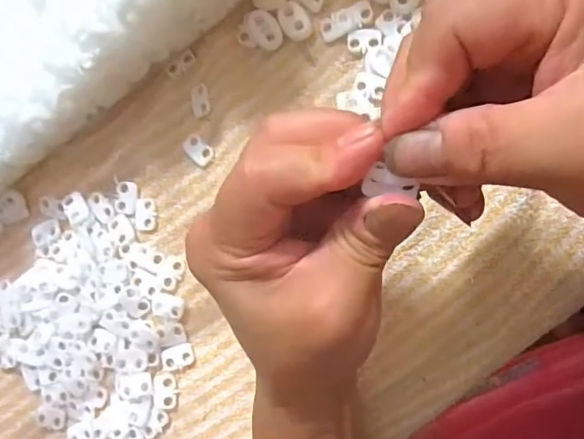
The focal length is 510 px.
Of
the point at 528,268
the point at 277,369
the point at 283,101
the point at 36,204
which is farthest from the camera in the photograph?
the point at 36,204

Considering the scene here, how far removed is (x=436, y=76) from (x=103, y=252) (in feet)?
0.748

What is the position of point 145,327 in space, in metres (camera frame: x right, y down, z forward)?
(-0.081, 0.062, 0.296)

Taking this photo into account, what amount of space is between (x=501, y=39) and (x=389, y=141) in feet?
0.135

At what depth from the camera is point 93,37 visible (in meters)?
0.258

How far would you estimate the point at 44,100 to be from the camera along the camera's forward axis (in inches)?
11.07

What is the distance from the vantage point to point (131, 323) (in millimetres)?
297

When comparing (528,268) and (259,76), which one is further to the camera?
(259,76)

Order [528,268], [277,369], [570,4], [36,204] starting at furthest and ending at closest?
[36,204], [528,268], [277,369], [570,4]

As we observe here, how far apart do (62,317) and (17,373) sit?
0.051 m

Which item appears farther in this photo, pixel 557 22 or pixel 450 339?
pixel 450 339

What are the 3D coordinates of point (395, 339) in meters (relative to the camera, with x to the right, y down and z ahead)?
(0.055, 0.063, 0.259)

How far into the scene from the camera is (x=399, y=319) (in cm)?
26.1

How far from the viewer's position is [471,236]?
0.254 m

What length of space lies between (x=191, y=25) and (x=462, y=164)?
193 millimetres

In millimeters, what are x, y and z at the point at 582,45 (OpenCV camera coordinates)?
(76, -45, 129)

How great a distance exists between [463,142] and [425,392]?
0.173 meters

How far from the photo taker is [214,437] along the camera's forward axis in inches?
11.10

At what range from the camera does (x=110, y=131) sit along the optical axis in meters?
0.314

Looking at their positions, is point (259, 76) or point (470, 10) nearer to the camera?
point (470, 10)

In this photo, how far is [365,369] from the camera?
0.259 meters

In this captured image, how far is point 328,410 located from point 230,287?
0.244 feet

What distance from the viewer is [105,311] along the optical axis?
0.980 ft
